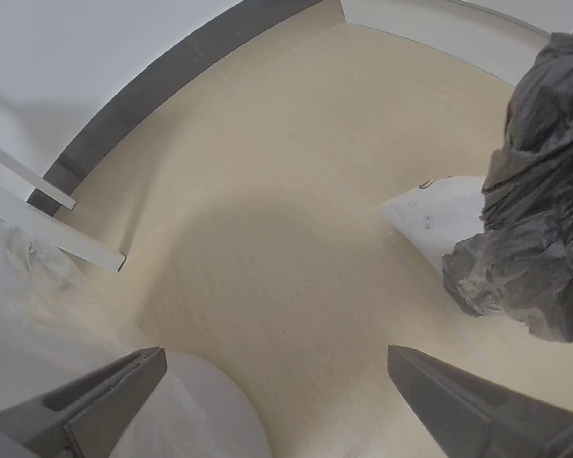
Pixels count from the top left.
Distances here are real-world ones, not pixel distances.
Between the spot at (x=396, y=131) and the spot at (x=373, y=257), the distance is 14.3 cm.
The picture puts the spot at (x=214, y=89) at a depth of 44.0 cm.
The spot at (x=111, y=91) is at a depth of 44.5 cm.
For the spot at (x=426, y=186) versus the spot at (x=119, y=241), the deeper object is the spot at (x=119, y=241).
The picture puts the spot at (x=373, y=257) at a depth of 19.3 cm.
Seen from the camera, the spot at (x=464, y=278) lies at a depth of 11.9 cm.
